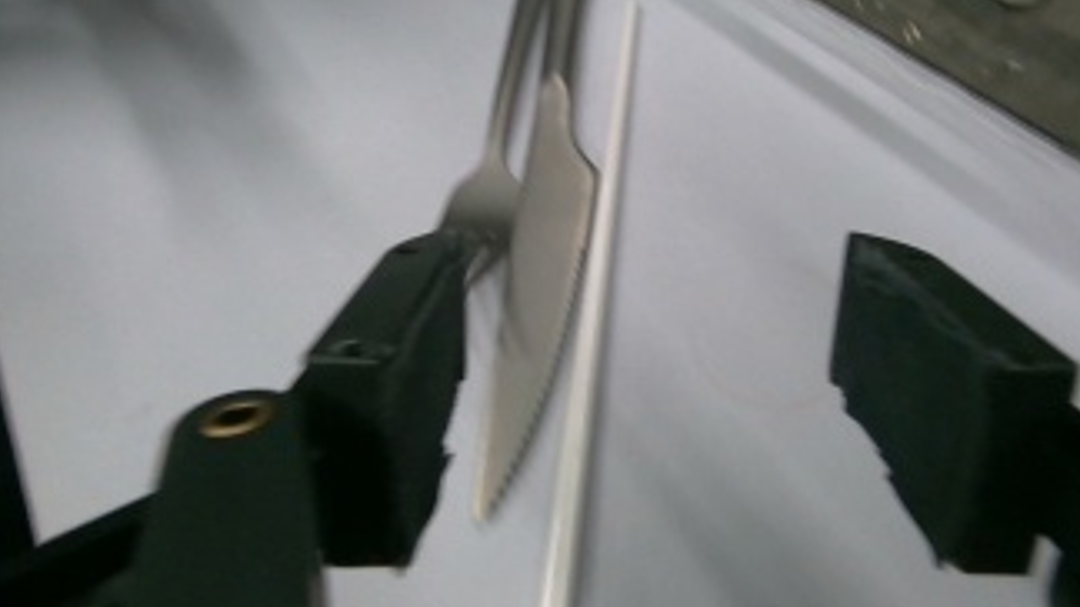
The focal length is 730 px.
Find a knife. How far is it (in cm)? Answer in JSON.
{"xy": [548, 235], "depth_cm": 19.7}
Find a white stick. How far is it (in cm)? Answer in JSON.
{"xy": [568, 515], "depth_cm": 15.8}
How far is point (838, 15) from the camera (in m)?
0.228
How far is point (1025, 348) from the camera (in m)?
0.072
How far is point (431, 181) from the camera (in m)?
0.218
